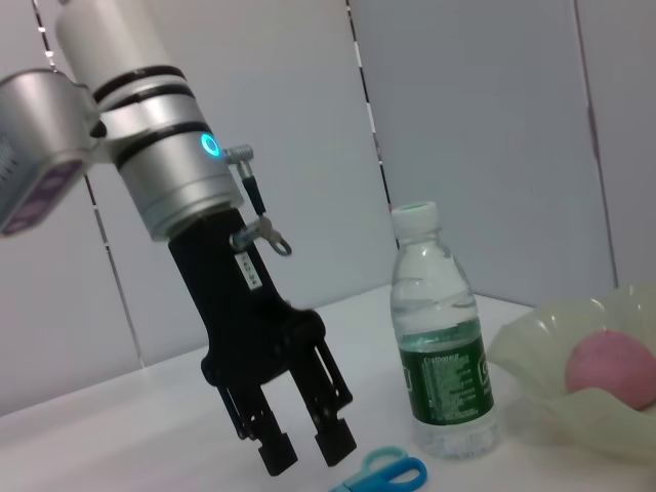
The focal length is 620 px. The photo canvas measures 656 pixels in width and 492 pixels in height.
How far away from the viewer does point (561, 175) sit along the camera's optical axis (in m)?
0.613

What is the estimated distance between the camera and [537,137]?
628 mm

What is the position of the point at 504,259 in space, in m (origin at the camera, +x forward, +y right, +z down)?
(0.730, 0.199, 0.014)

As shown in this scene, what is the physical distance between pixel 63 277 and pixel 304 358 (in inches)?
20.95

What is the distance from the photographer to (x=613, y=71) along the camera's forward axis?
52.9 centimetres

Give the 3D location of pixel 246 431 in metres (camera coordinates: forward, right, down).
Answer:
(0.372, -0.053, 0.110)

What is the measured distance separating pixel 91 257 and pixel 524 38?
566 mm

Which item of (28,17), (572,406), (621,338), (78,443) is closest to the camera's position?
(572,406)

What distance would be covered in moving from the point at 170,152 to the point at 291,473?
0.846 ft

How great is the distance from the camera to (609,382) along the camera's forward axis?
0.435 meters

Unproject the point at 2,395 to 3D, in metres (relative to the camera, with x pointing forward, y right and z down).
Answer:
(0.763, -0.405, 0.180)

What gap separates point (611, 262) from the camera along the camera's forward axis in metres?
0.589

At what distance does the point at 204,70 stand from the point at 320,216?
253 millimetres

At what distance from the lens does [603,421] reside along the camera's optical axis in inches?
14.90

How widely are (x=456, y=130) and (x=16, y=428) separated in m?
0.604

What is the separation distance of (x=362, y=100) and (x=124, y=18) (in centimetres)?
58.2

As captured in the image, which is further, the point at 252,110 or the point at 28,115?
the point at 252,110

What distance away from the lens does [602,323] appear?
0.523 meters

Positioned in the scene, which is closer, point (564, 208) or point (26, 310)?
point (564, 208)

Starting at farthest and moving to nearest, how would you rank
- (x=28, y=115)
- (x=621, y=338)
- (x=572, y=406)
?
(x=621, y=338) > (x=572, y=406) > (x=28, y=115)

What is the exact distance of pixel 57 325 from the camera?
30.79 inches

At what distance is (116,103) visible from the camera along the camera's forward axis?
34.9cm

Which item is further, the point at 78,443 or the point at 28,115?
the point at 78,443
